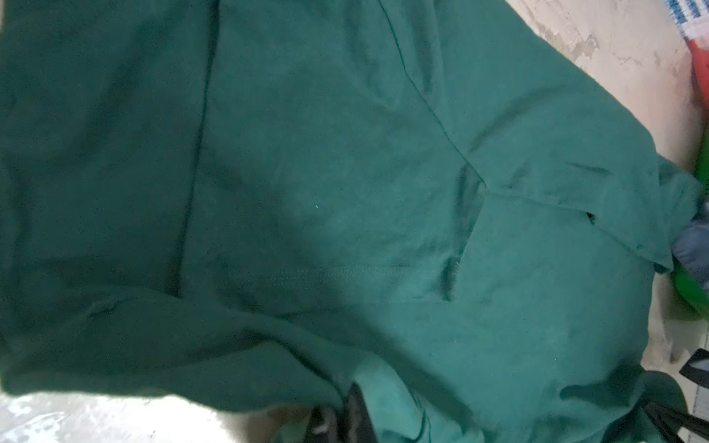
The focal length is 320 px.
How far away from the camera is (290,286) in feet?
0.597

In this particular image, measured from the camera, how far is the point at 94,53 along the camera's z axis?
129 mm

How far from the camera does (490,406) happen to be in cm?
28.7

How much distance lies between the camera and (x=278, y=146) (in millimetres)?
174

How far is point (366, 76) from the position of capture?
0.199 m

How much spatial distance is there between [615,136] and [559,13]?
136mm

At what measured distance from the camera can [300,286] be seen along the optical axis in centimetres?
18.5

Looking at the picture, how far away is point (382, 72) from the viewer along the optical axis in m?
0.203

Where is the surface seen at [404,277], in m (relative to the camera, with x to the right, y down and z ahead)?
(0.033, 0.035, 0.224)

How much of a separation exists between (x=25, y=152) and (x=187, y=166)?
0.195 feet

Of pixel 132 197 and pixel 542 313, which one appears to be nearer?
pixel 132 197

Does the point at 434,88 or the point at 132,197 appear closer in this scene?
the point at 132,197

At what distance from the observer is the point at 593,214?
1.108 ft

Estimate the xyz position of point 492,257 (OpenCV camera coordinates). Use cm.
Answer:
(11.4, 2.8, 27.7)

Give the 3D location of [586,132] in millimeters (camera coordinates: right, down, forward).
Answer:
(230, -83, 333)

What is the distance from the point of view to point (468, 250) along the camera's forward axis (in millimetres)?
261

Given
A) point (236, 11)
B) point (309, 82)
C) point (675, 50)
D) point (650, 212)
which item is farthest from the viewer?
point (675, 50)

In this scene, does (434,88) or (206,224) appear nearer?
(206,224)

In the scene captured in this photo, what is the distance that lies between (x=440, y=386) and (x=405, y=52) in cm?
22.7

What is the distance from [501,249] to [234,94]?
0.779 ft

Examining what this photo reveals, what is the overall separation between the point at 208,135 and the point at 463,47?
0.192 m

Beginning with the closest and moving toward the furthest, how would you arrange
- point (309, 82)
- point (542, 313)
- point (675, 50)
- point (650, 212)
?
point (309, 82)
point (542, 313)
point (650, 212)
point (675, 50)

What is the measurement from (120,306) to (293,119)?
0.390 feet
